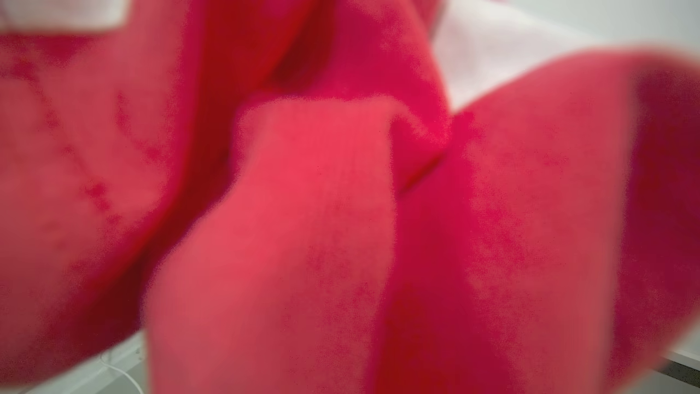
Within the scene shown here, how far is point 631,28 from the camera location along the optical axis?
0.35m
